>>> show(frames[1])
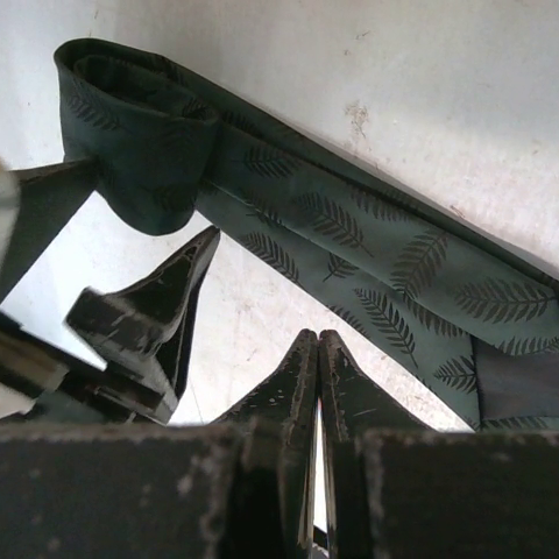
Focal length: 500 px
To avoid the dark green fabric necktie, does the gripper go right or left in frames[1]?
left
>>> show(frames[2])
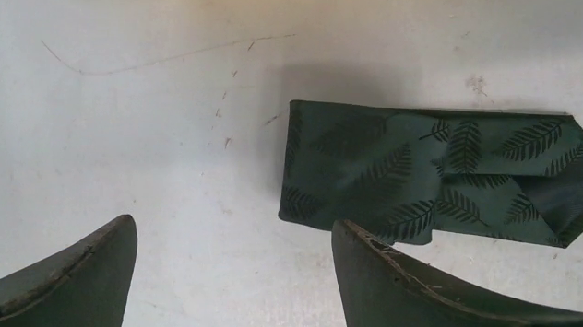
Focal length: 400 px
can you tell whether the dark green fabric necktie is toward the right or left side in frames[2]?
right
